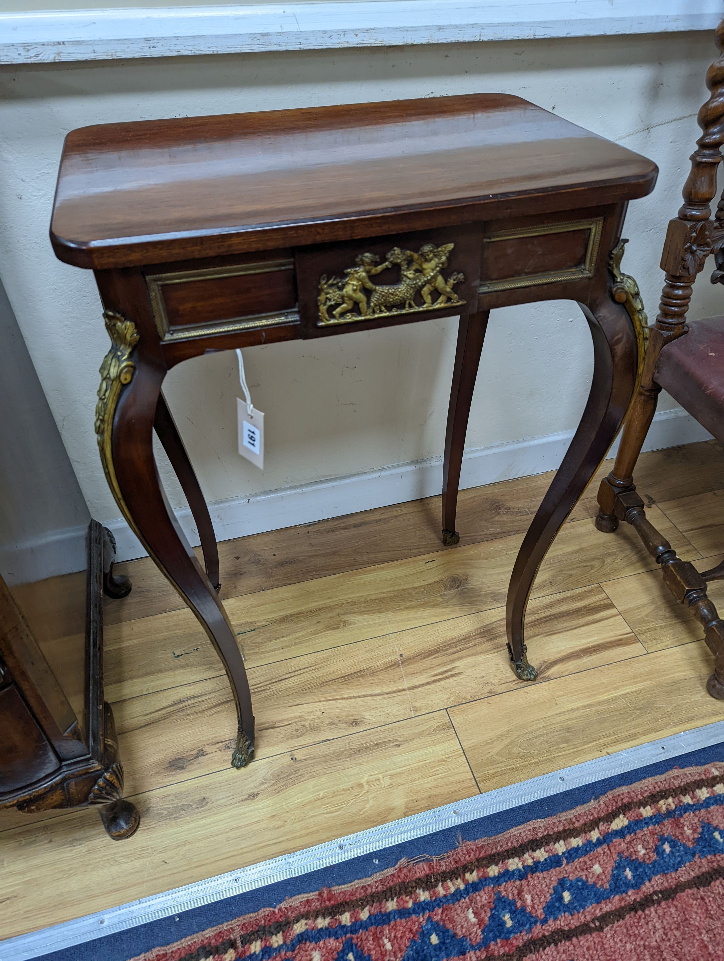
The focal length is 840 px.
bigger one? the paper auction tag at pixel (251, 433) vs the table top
the table top

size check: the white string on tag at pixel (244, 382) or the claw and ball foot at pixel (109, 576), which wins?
the claw and ball foot

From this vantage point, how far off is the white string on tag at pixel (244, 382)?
32.6 inches

